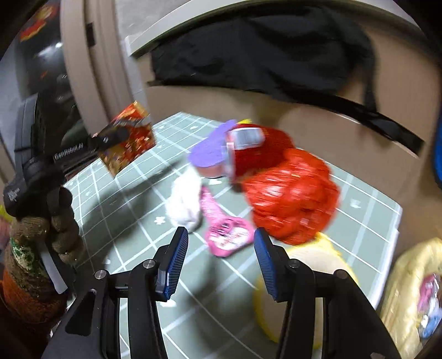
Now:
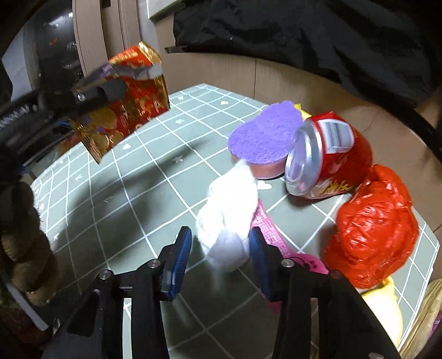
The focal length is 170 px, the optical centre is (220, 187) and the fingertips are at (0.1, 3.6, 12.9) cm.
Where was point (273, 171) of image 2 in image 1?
[217, 171]
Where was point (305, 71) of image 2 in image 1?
[248, 91]
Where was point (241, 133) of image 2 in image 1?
[197, 148]
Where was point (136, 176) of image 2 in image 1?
[132, 187]
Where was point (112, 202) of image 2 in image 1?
[116, 204]
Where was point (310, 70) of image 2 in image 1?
[250, 89]
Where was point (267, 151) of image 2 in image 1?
[212, 158]
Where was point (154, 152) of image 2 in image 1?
[143, 170]
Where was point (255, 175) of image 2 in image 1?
[204, 175]
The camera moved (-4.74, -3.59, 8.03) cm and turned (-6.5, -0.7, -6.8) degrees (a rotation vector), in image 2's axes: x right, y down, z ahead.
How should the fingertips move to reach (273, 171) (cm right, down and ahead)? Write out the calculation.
Match in image 1: (217, 171)
Lens distortion: small
Corrected for the turn = (217, 171) rotated by (6.5, 0.7, 6.8) degrees = (222, 151)
Shift in x = 222 − 273 = -51 px
Pixels from centre = 222 − 220 = 2 px
Depth = (focal length × move right − pixels from centre × move ahead) / shift = (170 × (-4.74) − 2 × 8.03) / (-51) = (-805.8 − 16.06) / (-51) = -821.86 / (-51) = 16.1 cm
Right of the camera ≈ 5.2 cm
Down from the camera ≈ -1.6 cm
Offset = (right, down, depth) − fingertips = (5.2, -1.6, 16.1) − (0.1, 3.6, 12.9) = (5.1, -5.2, 3.2) cm
Between the fingers? no
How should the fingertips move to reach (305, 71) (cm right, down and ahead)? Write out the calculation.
Match in image 1: (248, 91)
Lens distortion: too large to triangulate
Estimated depth ≈ 19.5 cm
Right of the camera ≈ 13.4 cm
Down from the camera ≈ -18.2 cm
Offset = (right, down, depth) − fingertips = (13.4, -18.2, 19.5) − (0.1, 3.6, 12.9) = (13.3, -21.8, 6.6) cm
Between the fingers? no
